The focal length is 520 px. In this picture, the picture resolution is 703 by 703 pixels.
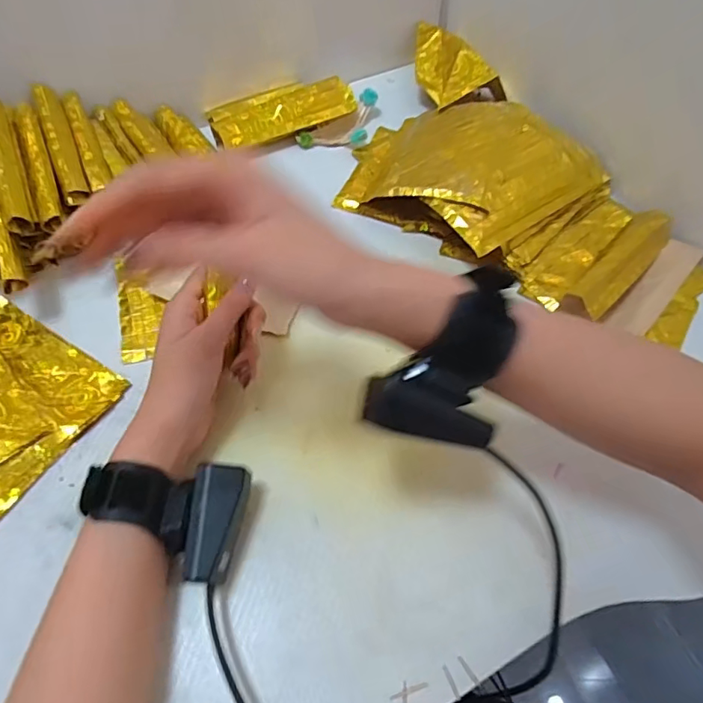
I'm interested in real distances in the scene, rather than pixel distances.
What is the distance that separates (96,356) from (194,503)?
0.169 meters

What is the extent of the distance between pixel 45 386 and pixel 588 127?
55.3 cm

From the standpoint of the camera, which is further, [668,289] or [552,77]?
[552,77]

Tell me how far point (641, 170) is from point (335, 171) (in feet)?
0.965

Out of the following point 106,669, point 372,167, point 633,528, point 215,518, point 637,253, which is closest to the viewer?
point 106,669

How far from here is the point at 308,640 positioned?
318 millimetres

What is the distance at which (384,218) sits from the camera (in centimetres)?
50.7

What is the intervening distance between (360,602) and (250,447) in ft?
0.418

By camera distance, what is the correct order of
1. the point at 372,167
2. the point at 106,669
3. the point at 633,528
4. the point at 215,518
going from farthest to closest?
the point at 372,167 → the point at 633,528 → the point at 215,518 → the point at 106,669

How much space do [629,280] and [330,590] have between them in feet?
1.093

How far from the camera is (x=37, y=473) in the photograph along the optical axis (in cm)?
35.9

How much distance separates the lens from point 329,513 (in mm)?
356

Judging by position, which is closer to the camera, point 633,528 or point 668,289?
point 633,528

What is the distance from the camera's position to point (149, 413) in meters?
0.330

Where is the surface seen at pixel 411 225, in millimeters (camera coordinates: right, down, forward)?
(57, -119, 495)

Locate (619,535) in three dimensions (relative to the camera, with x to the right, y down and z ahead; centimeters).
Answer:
(18.4, 12.6, 36.0)

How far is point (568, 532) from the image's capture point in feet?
1.193

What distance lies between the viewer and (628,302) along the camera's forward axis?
43.9 centimetres

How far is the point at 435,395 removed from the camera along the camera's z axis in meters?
0.274

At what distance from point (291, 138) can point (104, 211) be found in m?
0.369

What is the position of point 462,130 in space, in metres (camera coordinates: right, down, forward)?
(0.105, -0.208, 0.494)

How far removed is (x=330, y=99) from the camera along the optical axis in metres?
0.548

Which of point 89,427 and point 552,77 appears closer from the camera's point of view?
point 89,427
